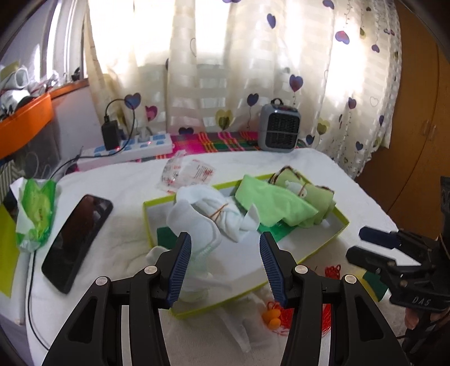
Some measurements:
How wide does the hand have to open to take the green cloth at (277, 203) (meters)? My estimate is 0.059 m.
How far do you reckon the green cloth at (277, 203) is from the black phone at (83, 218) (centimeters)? Close to 28.8 cm.
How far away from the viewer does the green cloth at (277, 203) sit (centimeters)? 23.0 cm from the camera.
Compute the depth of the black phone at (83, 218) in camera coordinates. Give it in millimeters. It's about 196 mm away.
